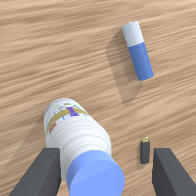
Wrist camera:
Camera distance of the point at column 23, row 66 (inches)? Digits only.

8.6

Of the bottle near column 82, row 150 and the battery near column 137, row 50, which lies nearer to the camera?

bottle

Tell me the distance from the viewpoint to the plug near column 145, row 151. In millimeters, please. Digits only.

275

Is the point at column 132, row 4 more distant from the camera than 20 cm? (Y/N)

Y.

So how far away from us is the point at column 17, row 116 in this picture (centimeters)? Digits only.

22.6

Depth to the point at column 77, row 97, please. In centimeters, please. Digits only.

24.1

